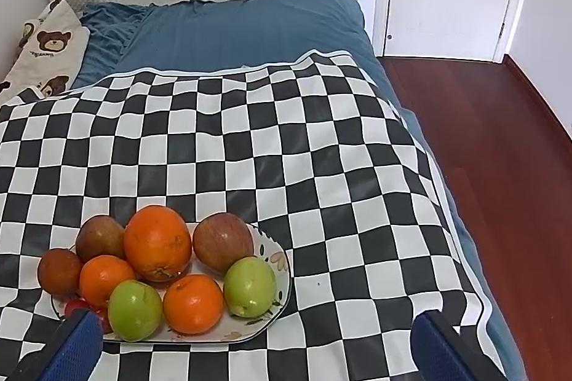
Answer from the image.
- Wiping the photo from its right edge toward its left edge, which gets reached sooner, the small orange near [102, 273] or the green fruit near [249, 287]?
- the green fruit
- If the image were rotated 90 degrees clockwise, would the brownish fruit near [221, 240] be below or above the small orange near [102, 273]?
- below
